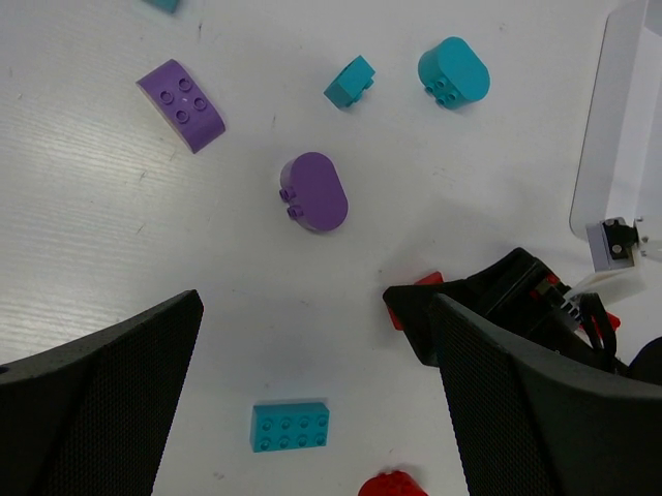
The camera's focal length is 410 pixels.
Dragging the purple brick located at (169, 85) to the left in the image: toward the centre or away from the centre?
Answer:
Away from the centre
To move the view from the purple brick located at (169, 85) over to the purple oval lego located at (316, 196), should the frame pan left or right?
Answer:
Right
